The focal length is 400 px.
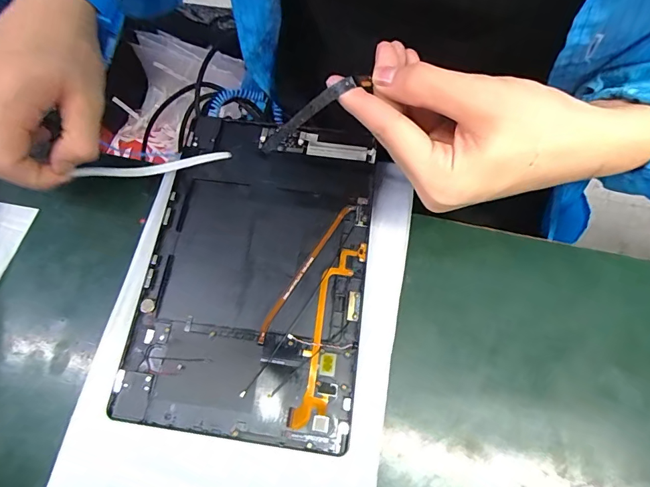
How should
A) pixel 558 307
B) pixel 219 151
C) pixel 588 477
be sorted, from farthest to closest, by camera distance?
1. pixel 219 151
2. pixel 558 307
3. pixel 588 477

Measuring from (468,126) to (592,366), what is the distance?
0.603 feet

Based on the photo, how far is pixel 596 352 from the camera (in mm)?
276

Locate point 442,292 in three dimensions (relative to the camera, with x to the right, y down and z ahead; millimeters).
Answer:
(83, 35, 291)

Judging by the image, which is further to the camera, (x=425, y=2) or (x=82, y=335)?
(x=82, y=335)

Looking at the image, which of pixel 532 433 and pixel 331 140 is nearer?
pixel 532 433

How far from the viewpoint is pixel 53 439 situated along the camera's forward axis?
253 millimetres

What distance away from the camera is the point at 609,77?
0.243m

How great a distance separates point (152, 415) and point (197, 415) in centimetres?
2.8

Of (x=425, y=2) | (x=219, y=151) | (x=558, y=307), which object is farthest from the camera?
(x=219, y=151)

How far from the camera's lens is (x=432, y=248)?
303mm

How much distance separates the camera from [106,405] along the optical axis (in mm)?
254

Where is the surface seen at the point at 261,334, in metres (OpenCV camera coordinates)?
(-0.044, 0.062, 0.274)

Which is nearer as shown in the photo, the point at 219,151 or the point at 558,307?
the point at 558,307

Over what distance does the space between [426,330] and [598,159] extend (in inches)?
5.59

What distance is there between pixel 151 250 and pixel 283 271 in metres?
0.099

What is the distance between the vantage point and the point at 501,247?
12.10 inches

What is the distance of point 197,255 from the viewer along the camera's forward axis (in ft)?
0.970

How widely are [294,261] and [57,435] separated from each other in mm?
191

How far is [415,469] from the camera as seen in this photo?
0.826 ft

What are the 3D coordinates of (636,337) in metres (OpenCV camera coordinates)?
(0.208, 0.063, 0.280)

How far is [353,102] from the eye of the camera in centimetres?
22.4

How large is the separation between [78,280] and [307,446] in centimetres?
19.9
